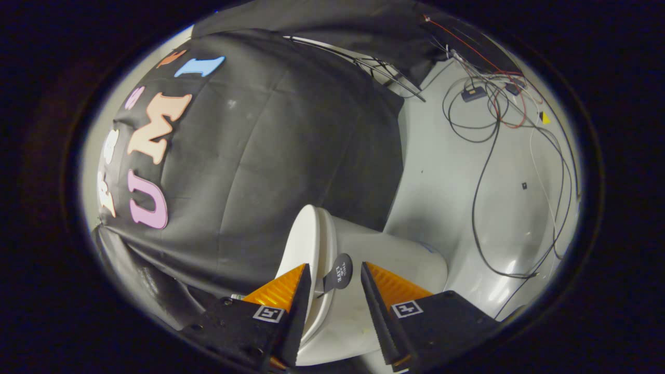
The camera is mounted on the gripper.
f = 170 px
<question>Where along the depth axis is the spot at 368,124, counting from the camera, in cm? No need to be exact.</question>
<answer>Approximately 54 cm.</answer>
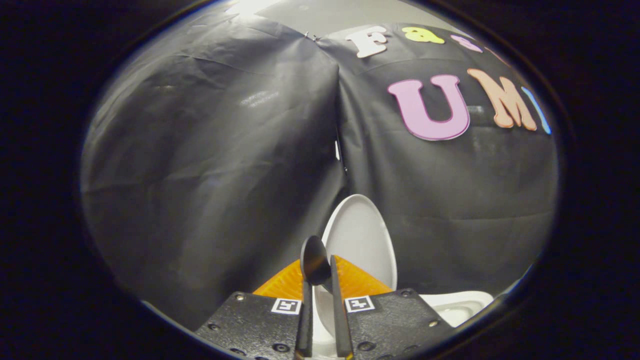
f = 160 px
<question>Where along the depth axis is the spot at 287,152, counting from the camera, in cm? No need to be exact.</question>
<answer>Approximately 35 cm.</answer>
